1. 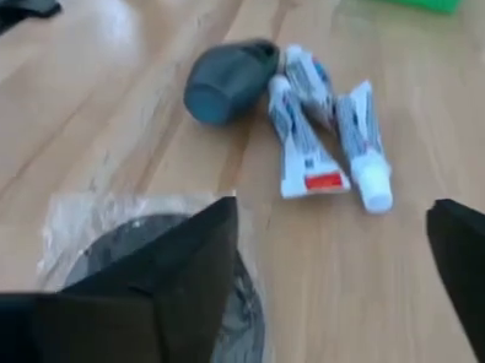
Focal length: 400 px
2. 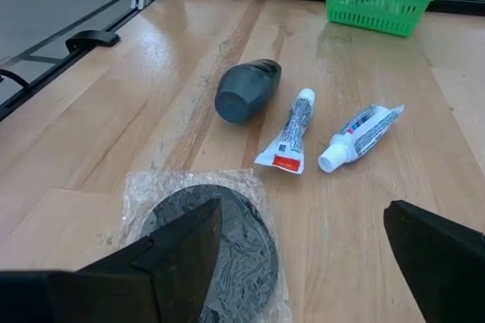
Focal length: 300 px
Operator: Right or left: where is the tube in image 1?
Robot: right
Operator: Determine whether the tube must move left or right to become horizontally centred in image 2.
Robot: left
